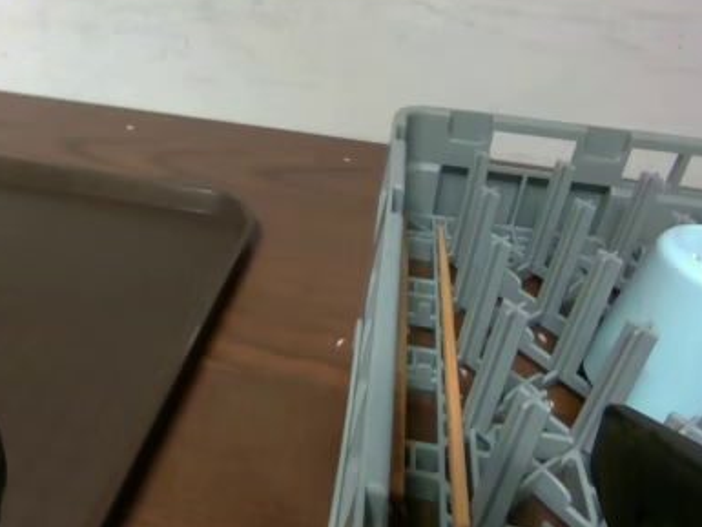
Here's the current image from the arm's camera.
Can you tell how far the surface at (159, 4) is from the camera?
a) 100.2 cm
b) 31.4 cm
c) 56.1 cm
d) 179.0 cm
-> c
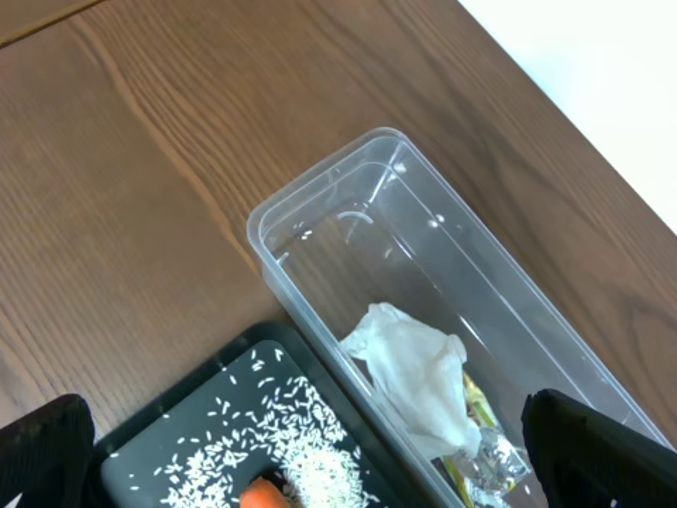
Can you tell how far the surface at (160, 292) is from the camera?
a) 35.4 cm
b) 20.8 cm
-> a
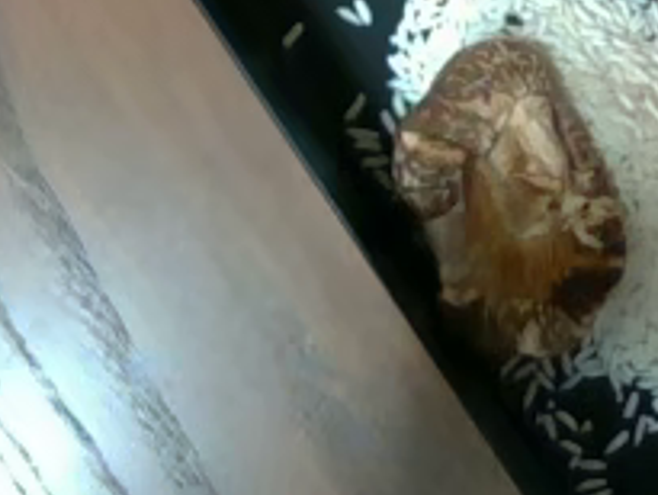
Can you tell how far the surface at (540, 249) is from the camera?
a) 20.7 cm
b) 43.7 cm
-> a
